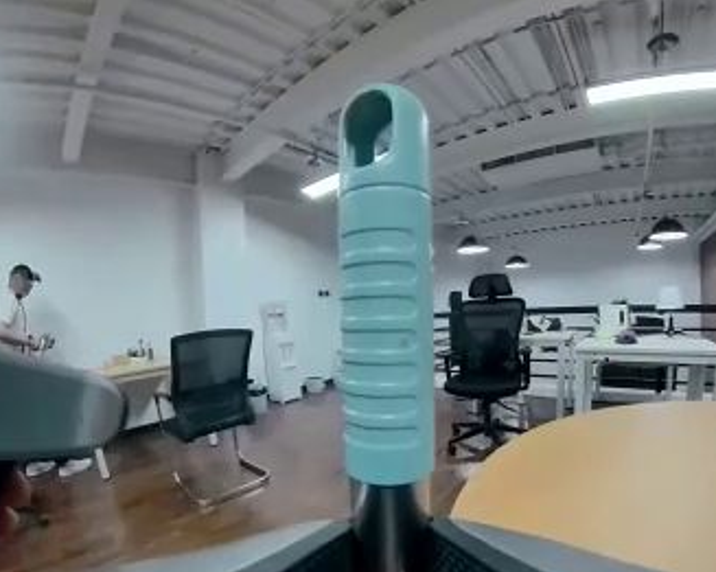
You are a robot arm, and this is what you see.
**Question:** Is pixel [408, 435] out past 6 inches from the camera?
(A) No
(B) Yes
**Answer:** A

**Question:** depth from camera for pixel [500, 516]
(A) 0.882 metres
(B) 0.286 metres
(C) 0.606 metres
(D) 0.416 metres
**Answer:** B

